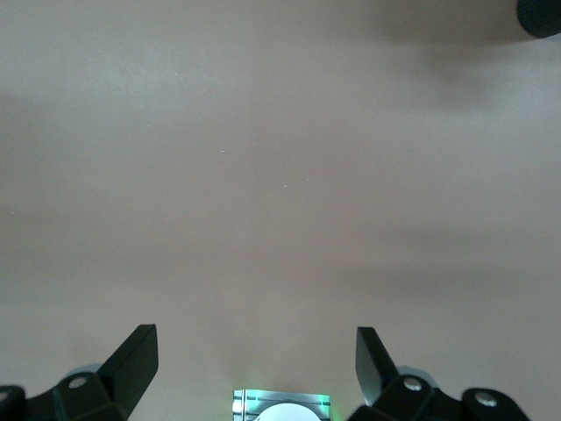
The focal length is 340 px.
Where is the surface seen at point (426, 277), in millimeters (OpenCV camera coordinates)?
(265, 121, 622)

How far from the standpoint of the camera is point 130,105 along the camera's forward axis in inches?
22.47

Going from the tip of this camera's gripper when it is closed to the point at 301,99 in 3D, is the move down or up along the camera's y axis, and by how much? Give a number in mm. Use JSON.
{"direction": "up", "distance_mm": 245}

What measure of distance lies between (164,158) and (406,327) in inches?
21.50

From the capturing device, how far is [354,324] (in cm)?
64.8

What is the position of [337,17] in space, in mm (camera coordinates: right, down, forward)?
(86, -307, 530)

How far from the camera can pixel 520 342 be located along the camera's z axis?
0.646m

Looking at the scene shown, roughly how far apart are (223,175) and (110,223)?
0.754 feet

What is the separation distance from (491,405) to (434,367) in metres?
0.671

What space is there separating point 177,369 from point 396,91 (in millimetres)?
667

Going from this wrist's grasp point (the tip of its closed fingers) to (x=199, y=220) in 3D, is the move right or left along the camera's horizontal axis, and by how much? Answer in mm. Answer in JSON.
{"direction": "left", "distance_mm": 139}

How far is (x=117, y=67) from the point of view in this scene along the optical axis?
0.558 metres

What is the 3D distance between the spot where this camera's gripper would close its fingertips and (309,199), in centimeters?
44.4

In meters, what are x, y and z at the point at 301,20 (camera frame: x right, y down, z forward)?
(0.029, -0.302, 0.533)

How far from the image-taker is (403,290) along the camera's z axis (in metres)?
0.630

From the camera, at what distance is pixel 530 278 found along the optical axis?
61.6cm

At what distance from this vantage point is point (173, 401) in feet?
2.305

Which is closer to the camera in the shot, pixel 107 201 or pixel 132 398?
pixel 132 398

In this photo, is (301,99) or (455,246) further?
(455,246)

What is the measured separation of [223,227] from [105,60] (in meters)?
0.340

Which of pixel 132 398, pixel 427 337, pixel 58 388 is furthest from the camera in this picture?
pixel 427 337

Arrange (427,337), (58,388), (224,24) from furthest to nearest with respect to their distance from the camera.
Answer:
(427,337) > (224,24) > (58,388)

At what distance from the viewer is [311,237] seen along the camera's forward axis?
2.007 ft

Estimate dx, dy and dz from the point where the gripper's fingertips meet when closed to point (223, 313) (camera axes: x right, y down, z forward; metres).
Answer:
(-0.104, 0.136, 0.488)

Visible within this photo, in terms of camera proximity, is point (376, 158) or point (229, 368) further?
point (229, 368)

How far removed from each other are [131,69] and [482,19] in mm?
566

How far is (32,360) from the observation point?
689 millimetres
